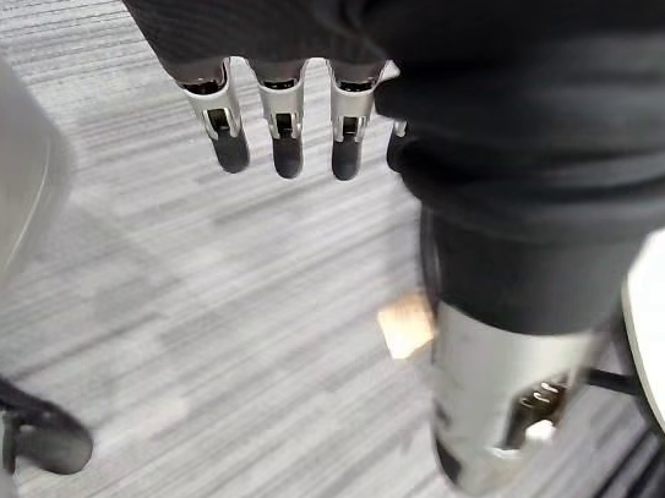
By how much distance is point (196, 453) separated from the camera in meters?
0.558

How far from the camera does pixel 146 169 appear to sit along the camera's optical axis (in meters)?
0.538

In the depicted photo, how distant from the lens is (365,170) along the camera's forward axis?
2.283ft

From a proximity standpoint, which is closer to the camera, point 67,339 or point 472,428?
point 472,428

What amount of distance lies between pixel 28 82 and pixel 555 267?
641 millimetres

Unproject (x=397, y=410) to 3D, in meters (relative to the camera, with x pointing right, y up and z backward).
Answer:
(0.127, -0.317, -0.717)

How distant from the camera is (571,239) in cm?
6.1

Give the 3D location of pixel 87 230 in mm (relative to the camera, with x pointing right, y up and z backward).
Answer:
(-335, 25, -505)

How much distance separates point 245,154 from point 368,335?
22.42 inches

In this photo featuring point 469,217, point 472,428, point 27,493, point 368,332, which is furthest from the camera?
point 368,332

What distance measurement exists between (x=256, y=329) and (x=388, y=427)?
1.099ft

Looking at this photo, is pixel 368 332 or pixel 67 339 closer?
pixel 67 339

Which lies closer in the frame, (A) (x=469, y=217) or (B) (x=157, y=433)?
(A) (x=469, y=217)

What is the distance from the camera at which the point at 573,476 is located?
0.953 metres

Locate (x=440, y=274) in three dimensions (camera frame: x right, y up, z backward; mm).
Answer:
(25, -6, -87)

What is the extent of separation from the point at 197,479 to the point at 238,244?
370 millimetres

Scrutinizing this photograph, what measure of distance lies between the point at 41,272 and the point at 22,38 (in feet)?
0.996

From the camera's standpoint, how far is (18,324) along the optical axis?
46.8 cm

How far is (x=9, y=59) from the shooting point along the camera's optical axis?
47.7cm

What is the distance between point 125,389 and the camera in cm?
51.9

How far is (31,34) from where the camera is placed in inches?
19.20

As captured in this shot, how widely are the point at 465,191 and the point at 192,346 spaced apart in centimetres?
57.0

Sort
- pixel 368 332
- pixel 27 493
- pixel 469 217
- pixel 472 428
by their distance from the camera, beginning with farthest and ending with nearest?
pixel 368 332
pixel 27 493
pixel 472 428
pixel 469 217
